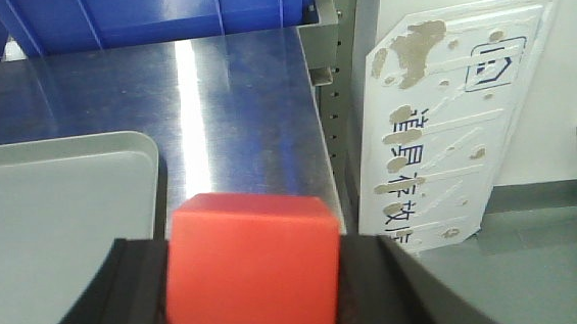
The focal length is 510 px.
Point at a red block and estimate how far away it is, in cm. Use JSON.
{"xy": [253, 259], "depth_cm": 9.7}
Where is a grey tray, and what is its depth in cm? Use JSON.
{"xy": [23, 218], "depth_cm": 38.9}
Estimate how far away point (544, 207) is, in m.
1.21
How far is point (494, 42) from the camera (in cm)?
82.1
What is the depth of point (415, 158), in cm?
96.8
